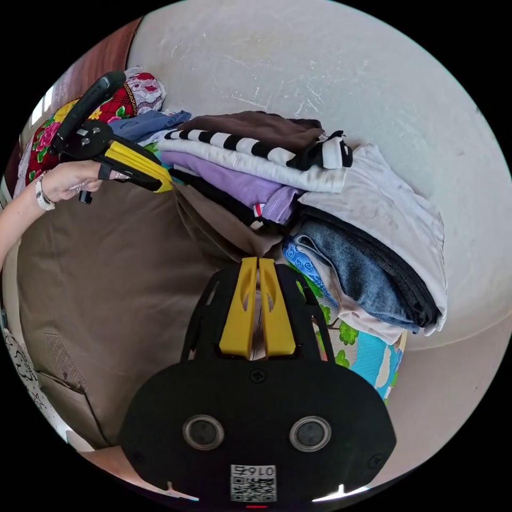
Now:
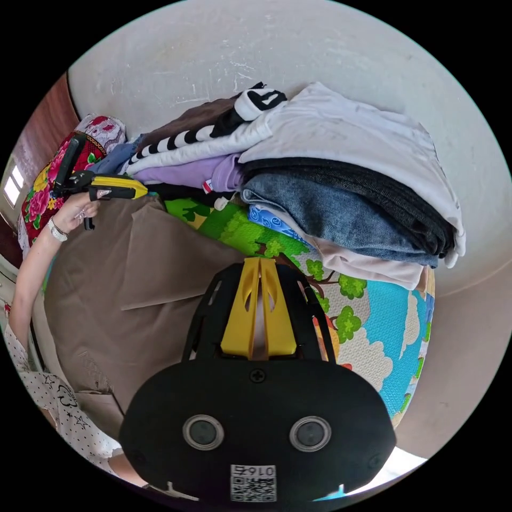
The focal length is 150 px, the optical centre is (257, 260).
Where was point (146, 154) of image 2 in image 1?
[193, 139]
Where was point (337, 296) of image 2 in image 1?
[336, 341]
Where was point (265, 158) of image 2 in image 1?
[332, 214]
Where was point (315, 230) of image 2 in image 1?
[353, 293]
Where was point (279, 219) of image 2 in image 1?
[312, 265]
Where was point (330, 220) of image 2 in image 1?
[367, 290]
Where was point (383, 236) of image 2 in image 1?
[391, 306]
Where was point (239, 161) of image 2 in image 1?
[300, 200]
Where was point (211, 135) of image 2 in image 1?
[287, 163]
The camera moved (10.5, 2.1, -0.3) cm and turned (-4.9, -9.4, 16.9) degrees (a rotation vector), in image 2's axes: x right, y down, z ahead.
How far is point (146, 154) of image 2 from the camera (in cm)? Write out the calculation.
Same point in image 1: (193, 139)
Lens distortion: too large to triangulate
Depth by eye ~ 27.0 cm
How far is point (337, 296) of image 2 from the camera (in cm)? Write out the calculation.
Same point in image 1: (336, 341)
Lens distortion: too large to triangulate
Depth by eye ~ 24.9 cm
